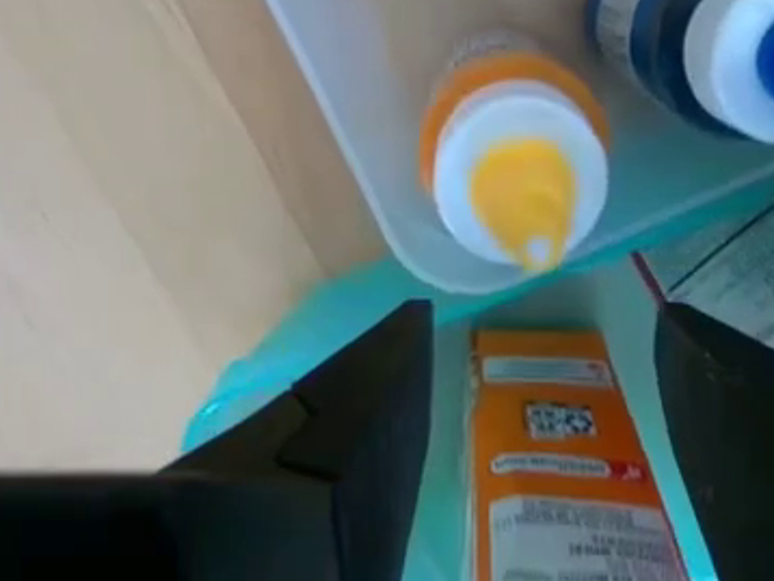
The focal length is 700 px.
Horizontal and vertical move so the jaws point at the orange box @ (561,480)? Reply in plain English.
You'd go 0.005 metres to the right and 0.046 metres down.
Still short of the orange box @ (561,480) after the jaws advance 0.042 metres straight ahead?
no
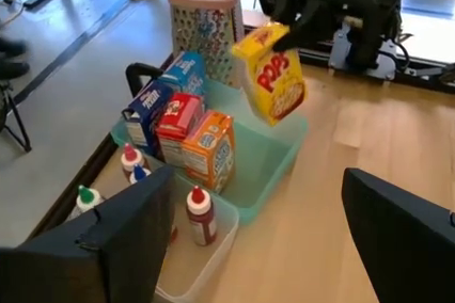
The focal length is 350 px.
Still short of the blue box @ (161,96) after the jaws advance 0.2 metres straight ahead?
yes
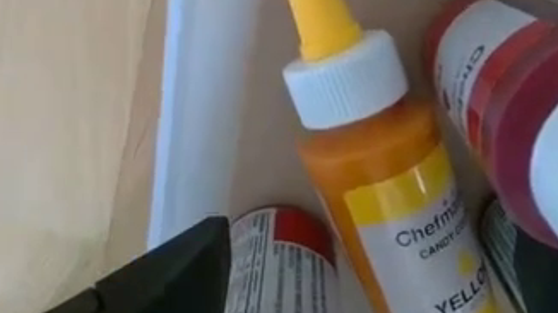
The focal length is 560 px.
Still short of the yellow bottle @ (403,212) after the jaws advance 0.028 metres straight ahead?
no
